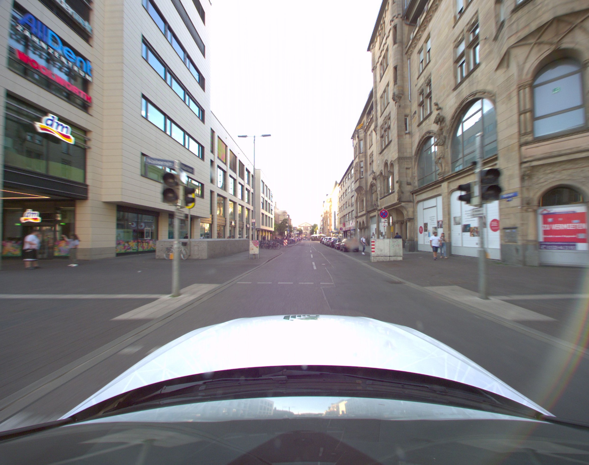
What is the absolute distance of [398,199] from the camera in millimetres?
19230

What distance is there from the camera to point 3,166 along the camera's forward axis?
32.0ft

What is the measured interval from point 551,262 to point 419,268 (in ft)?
16.0

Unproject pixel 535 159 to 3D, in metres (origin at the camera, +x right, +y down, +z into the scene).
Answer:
(9.49, -2.83, 8.84)

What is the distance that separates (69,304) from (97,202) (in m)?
11.8

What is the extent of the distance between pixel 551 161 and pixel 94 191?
76.5 feet

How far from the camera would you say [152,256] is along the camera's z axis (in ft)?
58.9

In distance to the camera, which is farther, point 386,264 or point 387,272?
point 386,264

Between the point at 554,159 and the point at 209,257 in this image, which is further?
the point at 209,257

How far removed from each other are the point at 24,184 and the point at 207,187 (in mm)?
16328

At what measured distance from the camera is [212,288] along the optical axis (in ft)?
22.6

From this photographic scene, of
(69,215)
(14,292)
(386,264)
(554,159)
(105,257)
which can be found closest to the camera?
(14,292)

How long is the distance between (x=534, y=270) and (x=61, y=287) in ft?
55.5

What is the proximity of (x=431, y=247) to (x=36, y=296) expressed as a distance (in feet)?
55.4

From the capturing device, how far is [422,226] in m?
18.3

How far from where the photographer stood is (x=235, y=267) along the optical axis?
1204 centimetres

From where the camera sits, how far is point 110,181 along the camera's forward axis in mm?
14401

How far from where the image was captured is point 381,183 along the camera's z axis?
24.6m

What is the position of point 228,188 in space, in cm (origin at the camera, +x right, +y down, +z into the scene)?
(-1192, -710, 3737)

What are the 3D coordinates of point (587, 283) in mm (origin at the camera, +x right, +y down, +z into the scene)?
(8538, 1513, 6521)

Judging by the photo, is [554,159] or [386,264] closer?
[554,159]

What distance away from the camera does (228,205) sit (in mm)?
37490

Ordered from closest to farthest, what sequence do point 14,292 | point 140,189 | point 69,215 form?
point 14,292
point 140,189
point 69,215
